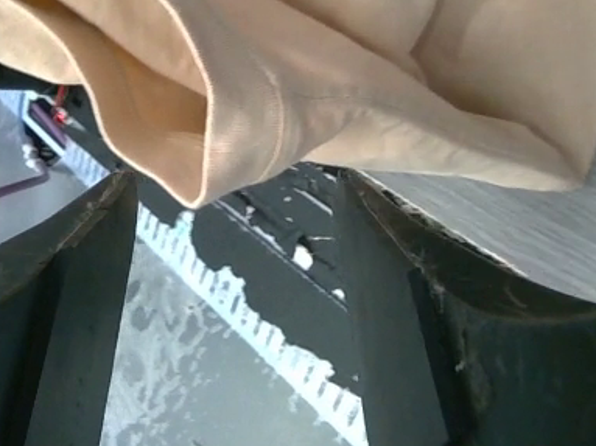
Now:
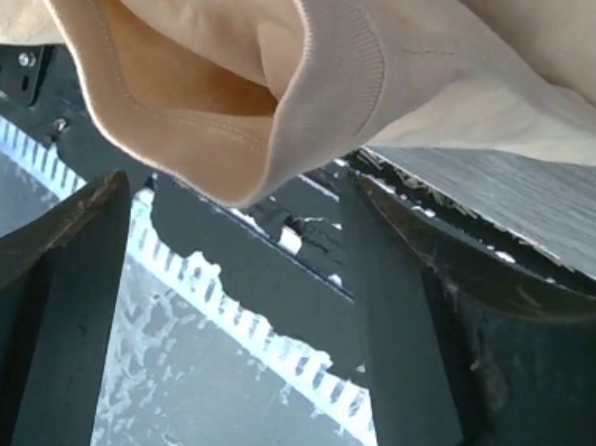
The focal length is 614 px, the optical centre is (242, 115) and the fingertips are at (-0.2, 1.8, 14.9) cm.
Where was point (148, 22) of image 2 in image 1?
[156, 69]
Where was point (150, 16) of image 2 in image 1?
[156, 65]
